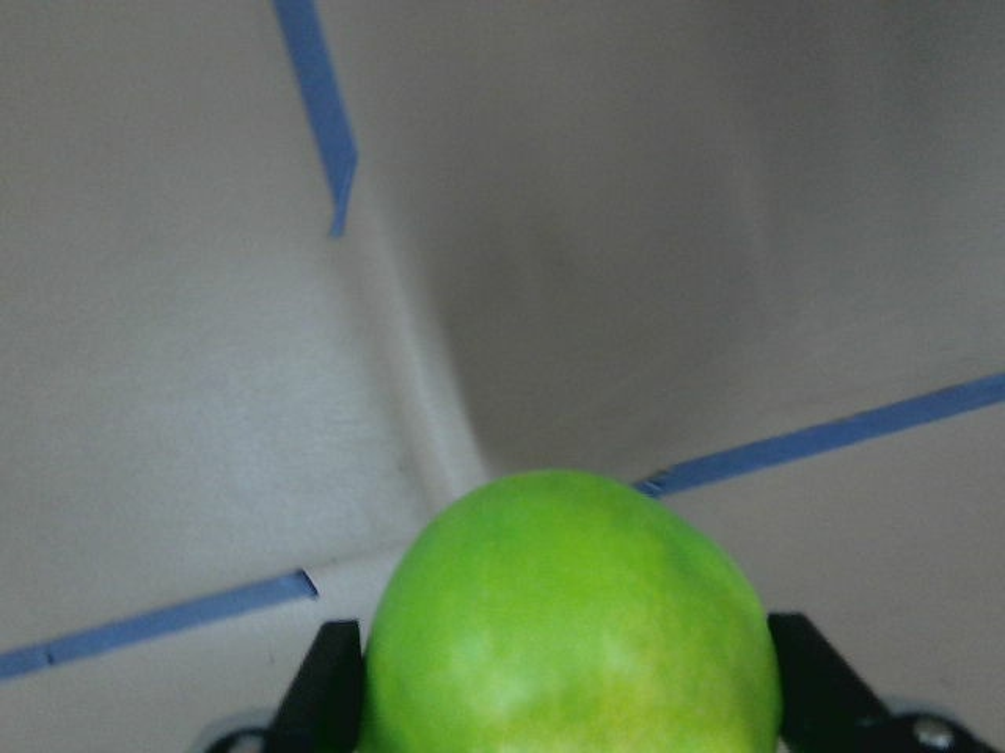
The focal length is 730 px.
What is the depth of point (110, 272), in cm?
19.8
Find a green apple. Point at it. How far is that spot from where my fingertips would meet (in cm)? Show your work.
Where the fingertips would meet: pixel (559, 639), depth: about 16.0 cm
Green apple: pixel (556, 615), depth: about 13.6 cm
Forward = object depth - fingertip depth = 13.6 - 16.0 = -2.4 cm
Right of the fingertips: about -0.2 cm
Down from the fingertips: about -1.3 cm
Total distance = sqrt(forward^2 + right^2 + down^2) = sqrt((-2.4)^2 + (-0.2)^2 + (-1.3)^2) = 2.7 cm
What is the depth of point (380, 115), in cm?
19.1
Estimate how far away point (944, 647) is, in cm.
25.4
